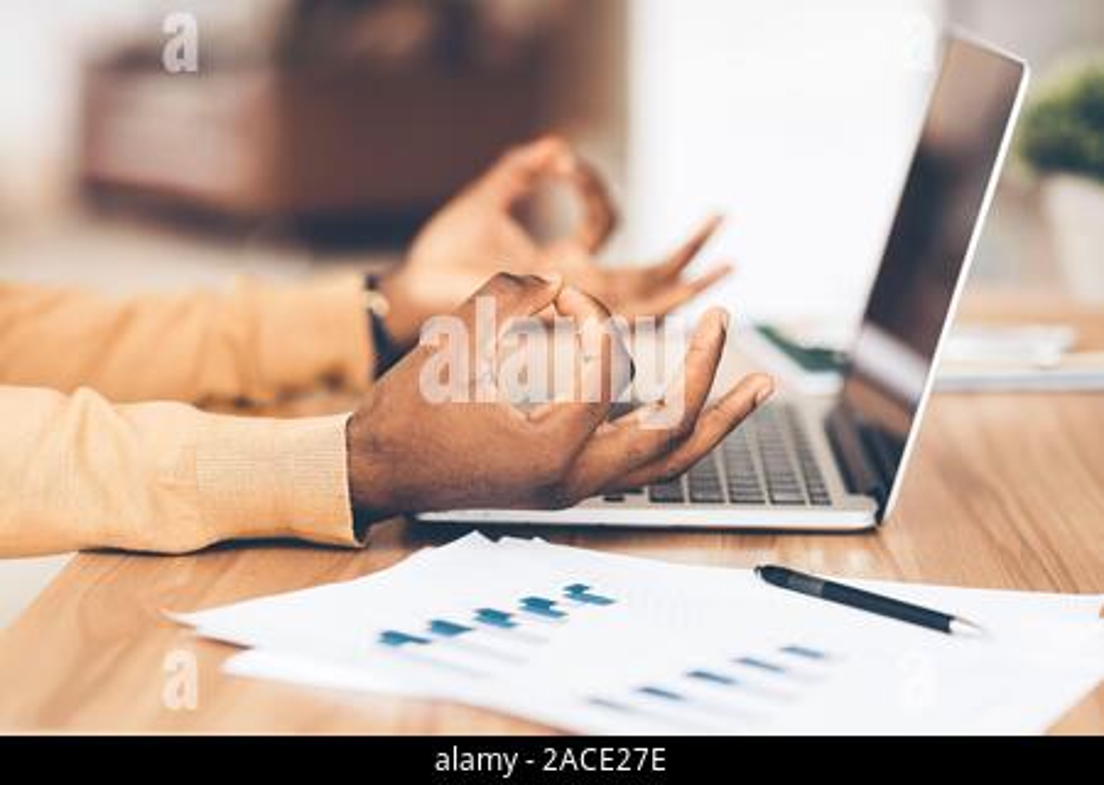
straight-line distance the laptop at (881, 359) to the laptop screen at (931, 241):
3.4 inches
the black pen at (867, 602)–the laptop keyboard at (751, 467) distance:
8.3 inches
farthest of the black pen and the laptop keyboard:
the laptop keyboard
depth at the laptop:
54.1 inches
camera-to-spot at (565, 616) distance:
41.4 inches
which nearer the laptop screen vs the spot at (403, 658):
the spot at (403, 658)
the spot at (1051, 131) depth from viewpoint:
66.7 inches
